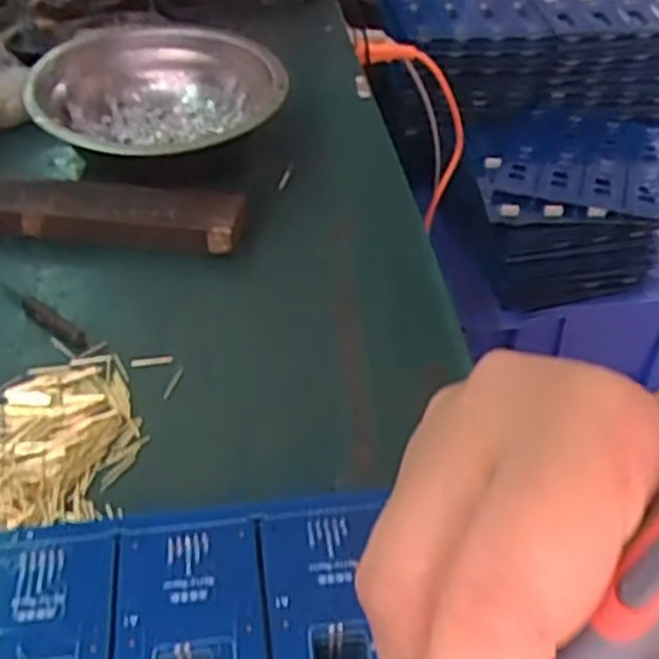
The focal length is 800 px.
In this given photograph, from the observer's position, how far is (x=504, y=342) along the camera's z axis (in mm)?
816

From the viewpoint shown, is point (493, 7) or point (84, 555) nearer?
point (84, 555)

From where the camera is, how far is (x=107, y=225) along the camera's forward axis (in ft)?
1.167

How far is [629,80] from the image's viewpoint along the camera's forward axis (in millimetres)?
937

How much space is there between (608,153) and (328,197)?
1.843 feet

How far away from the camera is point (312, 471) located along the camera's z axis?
0.894ft

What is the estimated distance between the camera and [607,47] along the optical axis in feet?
2.981

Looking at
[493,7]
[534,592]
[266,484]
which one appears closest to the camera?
[534,592]

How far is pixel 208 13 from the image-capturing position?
1.866ft

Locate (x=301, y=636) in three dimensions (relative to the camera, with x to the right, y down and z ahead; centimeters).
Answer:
(-0.7, 8.1, 21.0)

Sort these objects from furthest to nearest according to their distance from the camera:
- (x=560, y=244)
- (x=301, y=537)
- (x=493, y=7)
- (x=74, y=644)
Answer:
1. (x=493, y=7)
2. (x=560, y=244)
3. (x=301, y=537)
4. (x=74, y=644)

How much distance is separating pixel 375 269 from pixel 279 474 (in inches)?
4.80

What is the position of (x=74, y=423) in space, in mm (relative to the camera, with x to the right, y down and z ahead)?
(-91, 33, 284)

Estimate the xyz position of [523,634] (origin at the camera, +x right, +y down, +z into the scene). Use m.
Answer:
(0.029, 0.045, 0.118)

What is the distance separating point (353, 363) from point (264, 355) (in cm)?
3.6

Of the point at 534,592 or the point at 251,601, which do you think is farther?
the point at 251,601

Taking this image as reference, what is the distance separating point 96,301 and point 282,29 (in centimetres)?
31.2

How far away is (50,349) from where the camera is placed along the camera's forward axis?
1.028ft

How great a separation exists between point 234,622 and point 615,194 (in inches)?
26.73

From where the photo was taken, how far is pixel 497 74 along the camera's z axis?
0.911m

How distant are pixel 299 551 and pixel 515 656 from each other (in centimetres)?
11.7

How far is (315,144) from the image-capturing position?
44.3cm

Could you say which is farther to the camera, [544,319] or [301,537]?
[544,319]
